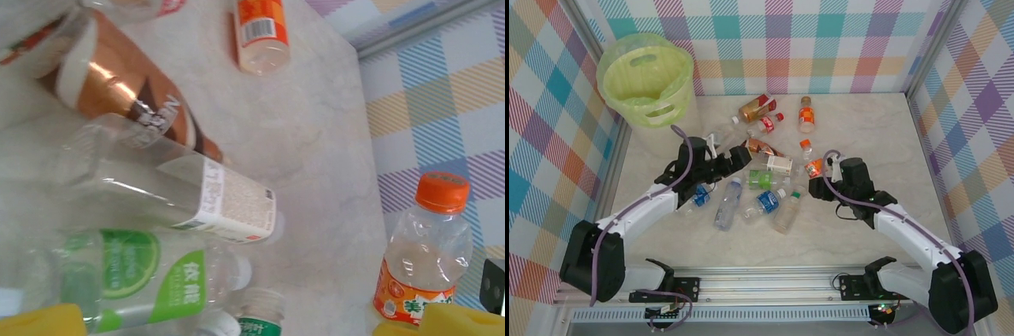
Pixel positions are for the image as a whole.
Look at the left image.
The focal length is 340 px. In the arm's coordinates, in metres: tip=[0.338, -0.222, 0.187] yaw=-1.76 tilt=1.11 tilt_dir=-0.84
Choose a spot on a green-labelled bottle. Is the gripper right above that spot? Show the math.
Green-labelled bottle: pixel (143, 279)
Going straight down, the gripper lands at: (25, 317)
Error right in the image ≈ 0.037 m
Error up in the image ≈ 0.020 m
Image right, in the arm's axes = (cos(yaw), sin(yaw)) = (cos(-1.76), sin(-1.76)) = (-0.188, -0.982)
Image up, in the arm's axes = (-sin(yaw), cos(yaw)) = (0.982, -0.188)
Move = error right × image right + error up × image up = 0.037 × (-0.188, -0.982) + 0.020 × (0.982, -0.188) = (0.013, -0.040) m
Target = tip + move = (0.338, -0.222) + (0.013, -0.040) = (0.351, -0.262) m
Distance to move = √(0.013² + (-0.040)²) = 0.042 m
Lined up (within 0.02 m)? 0.042 ≥ 0.02, so no
